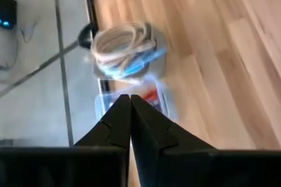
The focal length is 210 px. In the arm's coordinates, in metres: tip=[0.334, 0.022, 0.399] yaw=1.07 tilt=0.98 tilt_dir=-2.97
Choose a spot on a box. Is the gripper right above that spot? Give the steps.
Box: pixel (152, 94)
Spot straight below the gripper: (265, 138)
Gap right in the picture ≈ -0.217 m
Gap up in the picture ≈ 0.114 m
Picture right, in the arm's axes = (cos(yaw), sin(yaw)) = (cos(1.07), sin(1.07)) = (0.480, 0.877)
Picture up, in the arm's axes = (-sin(yaw), cos(yaw)) = (-0.877, 0.480)
Move = gap right × picture right + gap up × picture up = -0.217 × (0.480, 0.877) + 0.114 × (-0.877, 0.480) = (-0.204, -0.136) m
Target = tip + move = (0.334, 0.022) + (-0.204, -0.136) = (0.130, -0.114) m
Distance to move = √((-0.204)² + (-0.136)²) = 0.245 m
Lined up (within 0.02 m)? 0.245 ≥ 0.02, so no
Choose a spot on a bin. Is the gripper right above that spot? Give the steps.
Bin: pixel (127, 51)
Spot straight below the gripper: (265, 138)
Gap right in the picture ≈ -0.196 m
Gap up in the picture ≈ 0.188 m
Picture right, in the arm's axes = (cos(yaw), sin(yaw)) = (cos(1.07), sin(1.07)) = (0.480, 0.877)
Picture up, in the arm's axes = (-sin(yaw), cos(yaw)) = (-0.877, 0.480)
Move = gap right × picture right + gap up × picture up = -0.196 × (0.480, 0.877) + 0.188 × (-0.877, 0.480) = (-0.259, -0.082) m
Target = tip + move = (0.334, 0.022) + (-0.259, -0.082) = (0.075, -0.060) m
Distance to move = √((-0.259)² + (-0.082)²) = 0.272 m
Lined up (within 0.02 m)? 0.272 ≥ 0.02, so no
